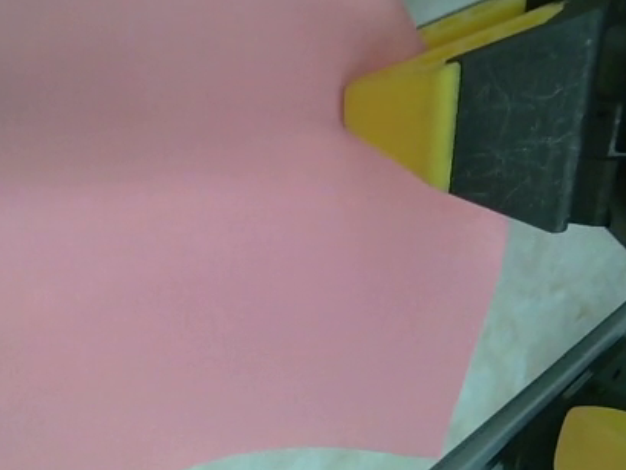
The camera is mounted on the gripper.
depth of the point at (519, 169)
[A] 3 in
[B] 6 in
B
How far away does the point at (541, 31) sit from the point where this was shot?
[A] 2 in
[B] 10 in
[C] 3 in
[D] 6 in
D
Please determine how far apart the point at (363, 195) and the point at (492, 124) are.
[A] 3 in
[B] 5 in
B
